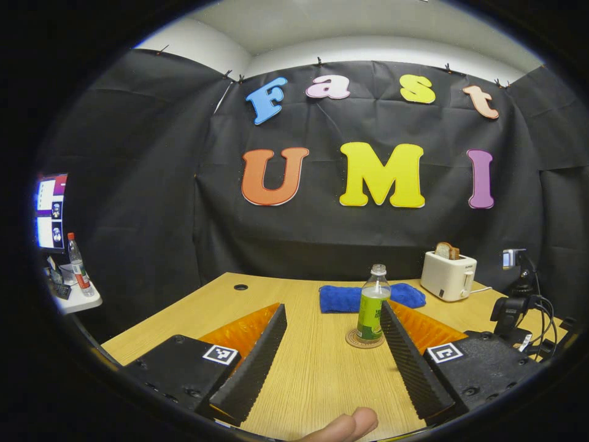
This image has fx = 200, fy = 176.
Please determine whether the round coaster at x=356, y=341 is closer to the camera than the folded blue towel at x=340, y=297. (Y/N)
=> Y
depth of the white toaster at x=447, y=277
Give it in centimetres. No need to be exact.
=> Approximately 43 cm.
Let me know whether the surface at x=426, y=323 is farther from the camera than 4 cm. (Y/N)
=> Y
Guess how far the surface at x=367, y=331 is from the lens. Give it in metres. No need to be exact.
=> I'd say 0.31 m.
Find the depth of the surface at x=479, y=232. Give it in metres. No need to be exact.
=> That's 0.50 m.
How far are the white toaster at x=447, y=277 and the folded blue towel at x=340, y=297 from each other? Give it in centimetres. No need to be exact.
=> Straight line: 35 cm.
